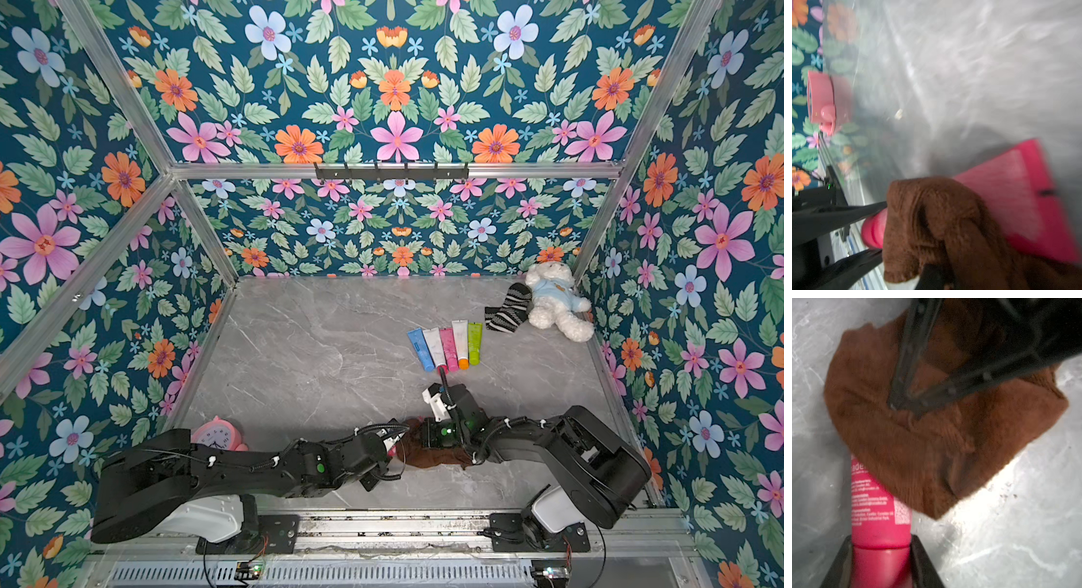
Q: Depth to the pink toothpaste tube located at (876, 503), please. In meters, please.
A: 0.08
Q: How far is the spot at (957, 526) from me, looking through this camera, in meters?
A: 0.12
Q: Could you check which is nearer to the camera, the brown cloth located at (928, 448) or the spot at (1066, 409)?
A: brown cloth located at (928, 448)
Q: Find which of the spot at (838, 453) and the spot at (874, 552) lies farther from the camera.
A: spot at (838, 453)
Q: What's the as-the-crow-flies distance from the spot at (1066, 409) to the spot at (880, 424), in meters?
A: 0.12
Q: The brown cloth located at (928, 448) is how far from the pink toothpaste tube located at (876, 503), in meters?
A: 0.04
Q: Is the spot at (991, 422) more in the foreground than the spot at (880, 424)? (yes/no)
A: no
Q: Give me the range from the camera to the spot at (983, 441). In meters, please.
A: 0.12
